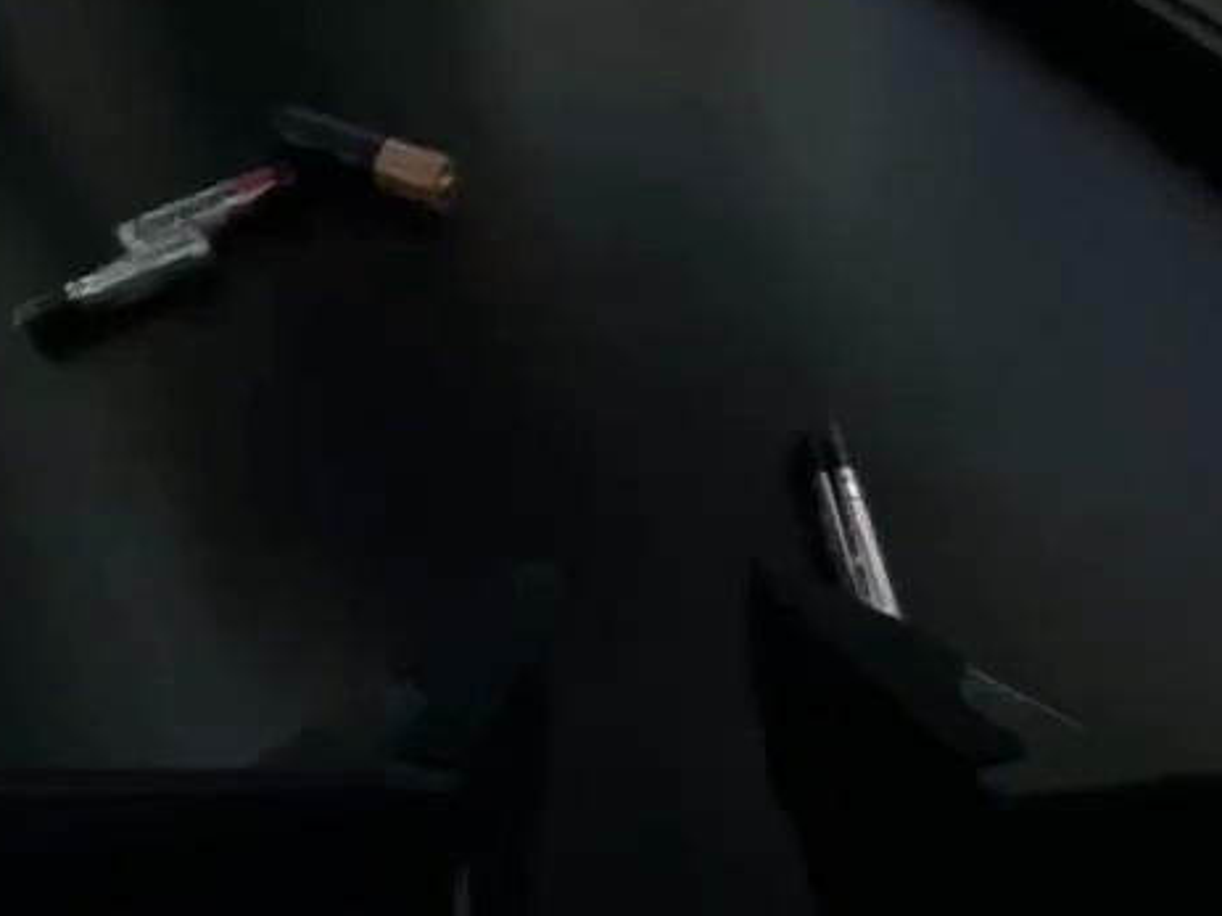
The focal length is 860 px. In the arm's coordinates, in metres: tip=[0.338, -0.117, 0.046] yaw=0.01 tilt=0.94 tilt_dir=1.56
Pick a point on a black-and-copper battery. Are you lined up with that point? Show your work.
Black-and-copper battery: at (328, 146)
Spot straight below the gripper: (616, 709)
Offset right in the image ~ -0.069 m
Offset up in the image ~ 0.137 m
Image right, in the arm's axes = (cos(yaw), sin(yaw)) = (cos(0.01), sin(0.01)) = (1.000, 0.010)
Image up, in the arm's axes = (-sin(yaw), cos(yaw)) = (-0.010, 1.000)
Move = offset right * image right + offset up * image up = -0.069 * (1.000, 0.010) + 0.137 * (-0.010, 1.000) = (-0.070, 0.136) m
Target = tip + move = (0.338, -0.117) + (-0.070, 0.136) = (0.268, 0.019) m
Length of the move = sqrt((-0.070)**2 + 0.136**2) = 0.153 m
Lined up (within 0.02 m)? 0.153 >= 0.02, so no
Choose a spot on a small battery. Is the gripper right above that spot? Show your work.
Small battery: at (217, 204)
Spot straight below the gripper: (616, 709)
Offset right in the image ~ -0.094 m
Offset up in the image ~ 0.119 m
Image right, in the arm's axes = (cos(yaw), sin(yaw)) = (cos(0.01), sin(0.01)) = (1.000, 0.010)
Image up, in the arm's axes = (-sin(yaw), cos(yaw)) = (-0.010, 1.000)
Move = offset right * image right + offset up * image up = -0.094 * (1.000, 0.010) + 0.119 * (-0.010, 1.000) = (-0.095, 0.118) m
Target = tip + move = (0.338, -0.117) + (-0.095, 0.118) = (0.243, 0.001) m
Length of the move = sqrt((-0.095)**2 + 0.118**2) = 0.151 m
Lined up (within 0.02 m)? 0.151 >= 0.02, so no
